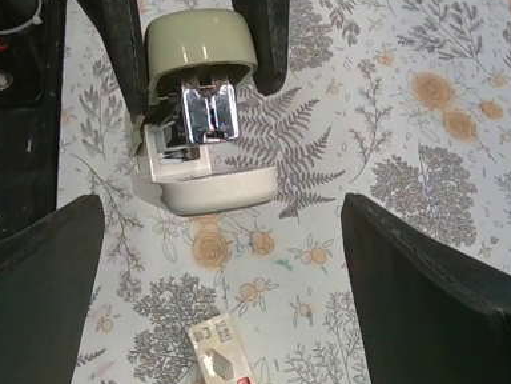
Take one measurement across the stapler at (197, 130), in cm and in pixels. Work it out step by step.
Physical size ~ 4.9 cm
Endpoints: (179, 13), (210, 212)
Size in pixels = sqrt((210 - 179)**2 + (212 - 13)**2) = 201 px
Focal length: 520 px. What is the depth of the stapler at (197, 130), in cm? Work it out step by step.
Distance from the camera = focal length * physical size / size in pixels = 520 * 4.9 / 201 = 12.7 cm
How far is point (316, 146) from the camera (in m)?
0.445
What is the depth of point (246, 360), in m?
0.357
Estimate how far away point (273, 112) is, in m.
0.459
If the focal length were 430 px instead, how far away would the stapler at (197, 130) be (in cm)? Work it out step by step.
Distance from the camera = focal length * physical size / size in pixels = 430 * 4.9 / 201 = 10.5 cm
